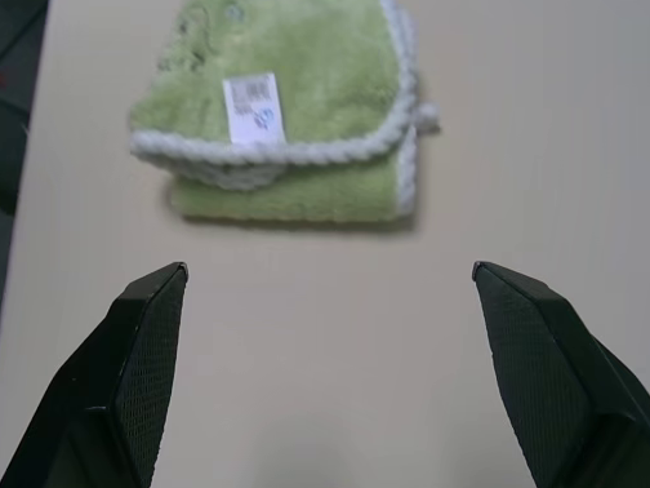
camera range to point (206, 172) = 250 millimeters.
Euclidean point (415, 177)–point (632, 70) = 134 millimeters.
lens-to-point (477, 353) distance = 242 millimeters.
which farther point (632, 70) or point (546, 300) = Point (632, 70).
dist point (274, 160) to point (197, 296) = 78 millimeters.
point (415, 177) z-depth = 269 millimeters.
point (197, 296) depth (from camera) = 252 millimeters.
